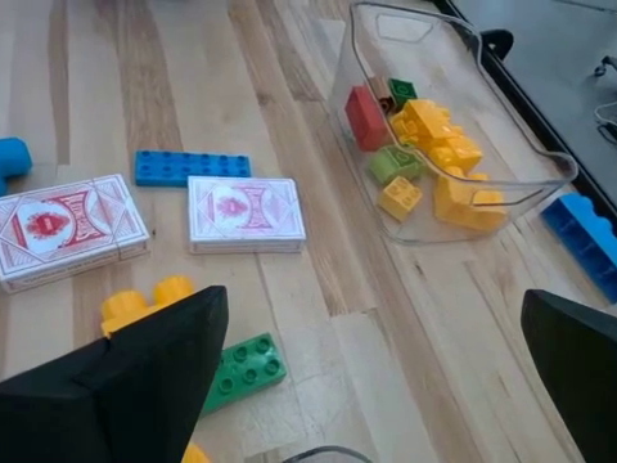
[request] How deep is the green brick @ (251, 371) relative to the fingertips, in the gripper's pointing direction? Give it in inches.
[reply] 5.1in.
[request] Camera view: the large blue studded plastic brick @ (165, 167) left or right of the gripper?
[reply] Left.
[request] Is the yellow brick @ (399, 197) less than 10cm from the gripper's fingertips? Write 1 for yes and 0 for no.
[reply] 0
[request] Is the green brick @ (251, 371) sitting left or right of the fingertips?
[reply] Left.
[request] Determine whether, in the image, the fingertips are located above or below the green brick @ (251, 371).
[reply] Above.
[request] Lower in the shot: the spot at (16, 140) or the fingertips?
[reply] The fingertips.
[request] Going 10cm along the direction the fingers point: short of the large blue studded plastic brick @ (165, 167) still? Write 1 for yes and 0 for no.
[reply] 1
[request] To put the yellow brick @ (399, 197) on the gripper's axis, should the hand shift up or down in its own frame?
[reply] Down.
